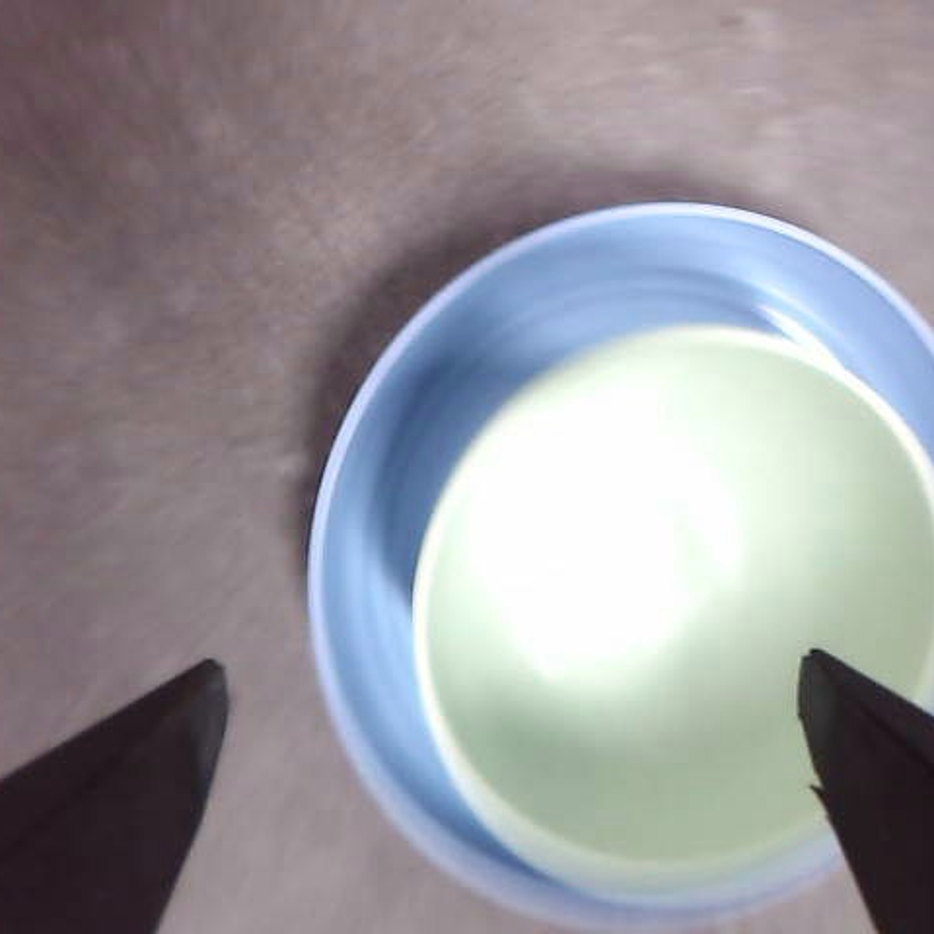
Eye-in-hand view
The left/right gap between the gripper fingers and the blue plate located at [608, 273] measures 0.025 m right.
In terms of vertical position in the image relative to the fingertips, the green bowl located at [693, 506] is further up.
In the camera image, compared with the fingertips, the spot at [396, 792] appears lower.
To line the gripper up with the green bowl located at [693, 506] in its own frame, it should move 0.052 m right and 0.032 m down.
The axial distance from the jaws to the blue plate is 0.152 m.
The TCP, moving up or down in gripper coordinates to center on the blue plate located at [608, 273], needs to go 0.035 m up.
